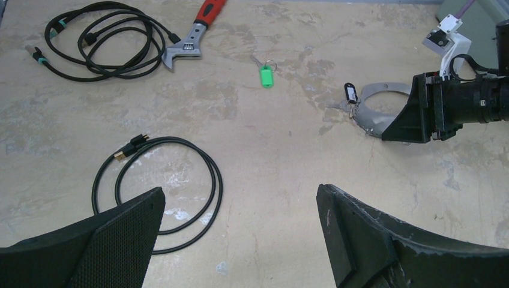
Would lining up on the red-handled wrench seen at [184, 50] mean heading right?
nope
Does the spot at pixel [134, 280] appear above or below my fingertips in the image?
below
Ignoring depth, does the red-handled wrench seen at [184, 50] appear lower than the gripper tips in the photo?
nope
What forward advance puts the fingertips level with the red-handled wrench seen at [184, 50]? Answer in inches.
14 in
